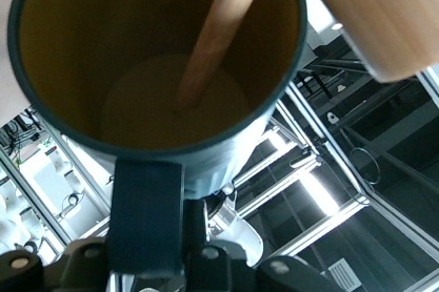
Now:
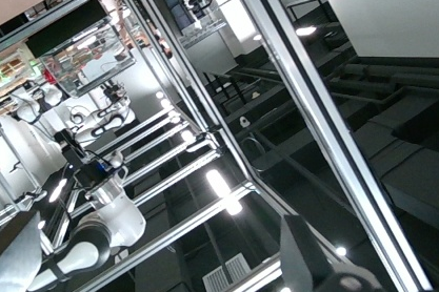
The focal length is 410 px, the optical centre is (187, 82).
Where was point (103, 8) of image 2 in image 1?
hidden
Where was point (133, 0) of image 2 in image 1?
hidden
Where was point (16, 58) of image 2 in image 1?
hidden
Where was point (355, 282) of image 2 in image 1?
on the gripper
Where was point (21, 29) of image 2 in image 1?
hidden
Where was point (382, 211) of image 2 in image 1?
out of view
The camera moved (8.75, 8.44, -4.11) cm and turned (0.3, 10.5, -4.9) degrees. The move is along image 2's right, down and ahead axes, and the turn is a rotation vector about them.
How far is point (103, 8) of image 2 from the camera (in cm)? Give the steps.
In image 1: hidden, so can't triangulate
Estimated depth ≈ 246.4 cm
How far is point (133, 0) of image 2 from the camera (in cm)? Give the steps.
In image 1: hidden, so can't triangulate
Estimated depth ≈ 246.7 cm
